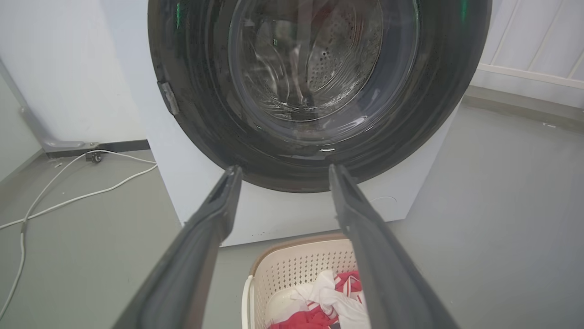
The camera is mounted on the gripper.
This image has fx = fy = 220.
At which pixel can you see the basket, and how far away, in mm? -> (296, 264), 507 mm
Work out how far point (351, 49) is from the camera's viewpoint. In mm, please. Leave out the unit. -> 412
